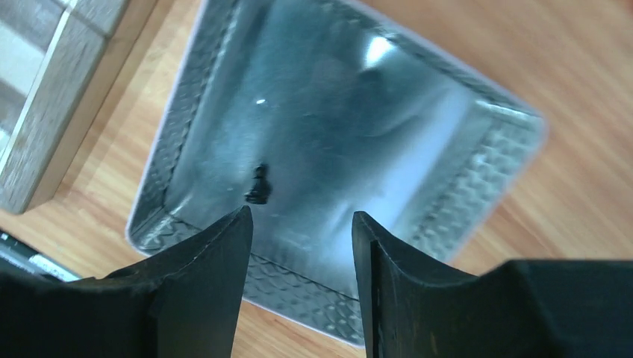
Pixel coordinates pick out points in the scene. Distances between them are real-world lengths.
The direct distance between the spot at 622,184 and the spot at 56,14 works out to 35.1 cm.
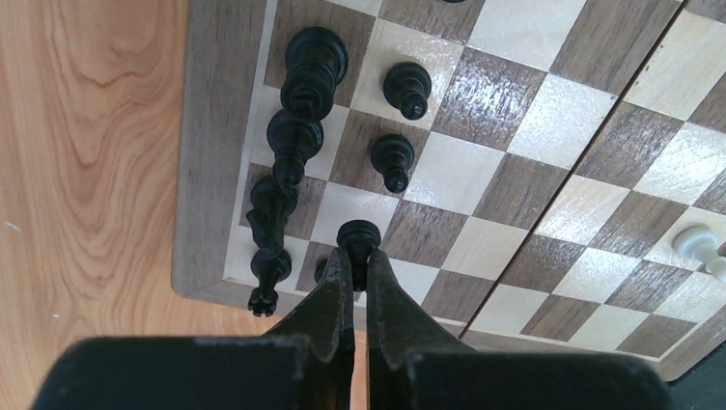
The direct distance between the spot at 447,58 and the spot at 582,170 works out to 7.1 cm.
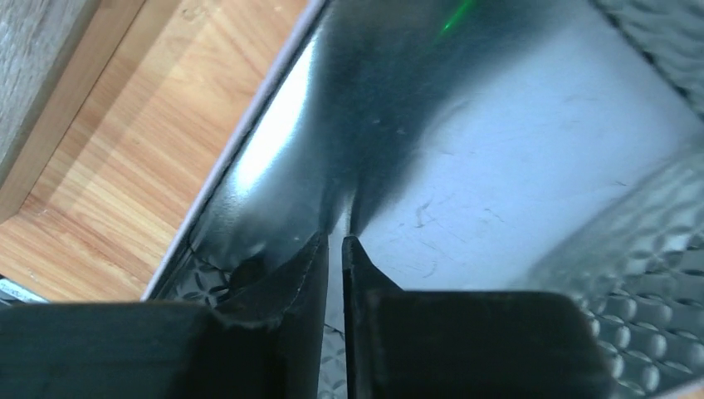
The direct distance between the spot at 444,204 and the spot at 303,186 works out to 5.8 cm.
